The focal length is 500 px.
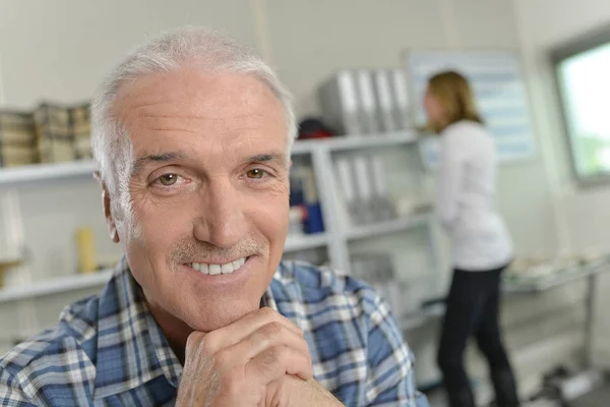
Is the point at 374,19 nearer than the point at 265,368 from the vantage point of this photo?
No

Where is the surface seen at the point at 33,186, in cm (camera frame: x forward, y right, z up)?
(239, -129, 8)

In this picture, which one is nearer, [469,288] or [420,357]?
[469,288]

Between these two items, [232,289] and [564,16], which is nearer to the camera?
[232,289]

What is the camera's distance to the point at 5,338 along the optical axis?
7.55 feet

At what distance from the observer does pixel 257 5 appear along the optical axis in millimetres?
3035

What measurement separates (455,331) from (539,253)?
4.55ft

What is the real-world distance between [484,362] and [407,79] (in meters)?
1.95

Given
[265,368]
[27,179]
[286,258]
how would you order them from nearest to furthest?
[265,368], [27,179], [286,258]

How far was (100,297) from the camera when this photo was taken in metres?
0.92

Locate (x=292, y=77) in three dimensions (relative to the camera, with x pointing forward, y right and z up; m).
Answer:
(3.06, -0.08, 0.76)

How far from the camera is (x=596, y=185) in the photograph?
348cm

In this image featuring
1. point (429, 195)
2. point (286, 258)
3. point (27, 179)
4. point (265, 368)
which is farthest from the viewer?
point (429, 195)

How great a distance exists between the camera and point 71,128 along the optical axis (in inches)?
89.0

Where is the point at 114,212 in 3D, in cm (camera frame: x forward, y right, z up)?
(84, -32, -1)

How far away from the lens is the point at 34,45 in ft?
8.14

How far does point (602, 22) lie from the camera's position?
3295mm

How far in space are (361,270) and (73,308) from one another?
1.97m

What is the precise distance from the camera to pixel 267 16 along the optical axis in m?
3.05

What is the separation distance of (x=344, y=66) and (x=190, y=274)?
8.88 ft

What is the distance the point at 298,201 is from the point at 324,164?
0.81 feet

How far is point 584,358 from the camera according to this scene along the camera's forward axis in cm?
350

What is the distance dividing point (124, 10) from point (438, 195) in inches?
75.5
